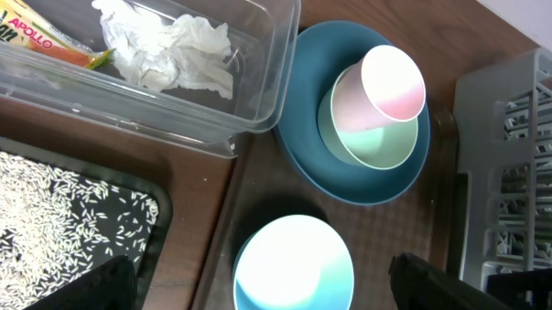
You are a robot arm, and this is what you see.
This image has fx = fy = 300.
Prompt: From the camera's view, to reach the pink cup, which way must the tissue travel horizontally?
Response: right

Prompt: Looking at this image, is the pale green bowl located at <378, 149> placed to the right or the left of the tissue?
Response: right

Prompt: Which way must the pale blue-white bowl located at <292, 273> move, left or right in the image, to line up with the gripper?
Response: left

Prompt: Ignoring horizontal offset, is the brown serving tray located at <385, 229> down or up from the pale green bowl located at <378, 149> in the frame?
Response: down

Prompt: To reach the tissue, does the brown serving tray located at <385, 229> need to go left or right, judging by the image?
Response: left

